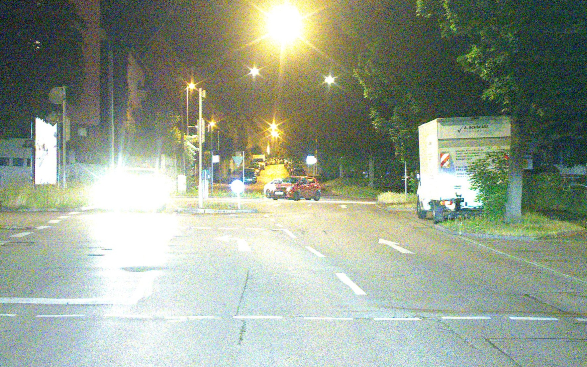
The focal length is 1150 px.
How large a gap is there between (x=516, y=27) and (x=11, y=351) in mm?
23807

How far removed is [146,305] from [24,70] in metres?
37.6

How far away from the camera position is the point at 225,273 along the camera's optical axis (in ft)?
56.2

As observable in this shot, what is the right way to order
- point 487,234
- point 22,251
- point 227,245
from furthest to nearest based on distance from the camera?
point 487,234 → point 227,245 → point 22,251

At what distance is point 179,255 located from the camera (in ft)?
66.9

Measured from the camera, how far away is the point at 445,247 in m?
23.8

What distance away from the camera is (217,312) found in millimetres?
12401

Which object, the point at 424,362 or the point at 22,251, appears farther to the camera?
the point at 22,251

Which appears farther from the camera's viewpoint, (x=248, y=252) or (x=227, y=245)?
(x=227, y=245)

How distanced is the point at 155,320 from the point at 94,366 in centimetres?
279

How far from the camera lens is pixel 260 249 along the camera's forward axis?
2168 cm

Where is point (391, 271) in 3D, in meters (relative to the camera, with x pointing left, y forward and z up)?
(-1.53, 17.91, -1.37)

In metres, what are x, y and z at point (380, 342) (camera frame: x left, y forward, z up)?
(-0.78, 10.30, -1.42)

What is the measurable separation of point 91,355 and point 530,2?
18999 mm

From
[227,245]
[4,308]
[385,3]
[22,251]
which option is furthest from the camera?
[385,3]

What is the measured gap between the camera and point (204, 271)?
17.2m

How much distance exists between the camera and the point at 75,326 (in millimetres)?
11243

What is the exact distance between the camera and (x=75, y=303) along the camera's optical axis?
43.0ft

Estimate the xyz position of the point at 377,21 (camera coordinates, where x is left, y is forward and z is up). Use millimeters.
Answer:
(-3295, 45147, 6332)

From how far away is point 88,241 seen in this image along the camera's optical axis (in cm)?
2343

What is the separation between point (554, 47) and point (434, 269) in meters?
10.3

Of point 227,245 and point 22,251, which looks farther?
point 227,245

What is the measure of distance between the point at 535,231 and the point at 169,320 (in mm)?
15608
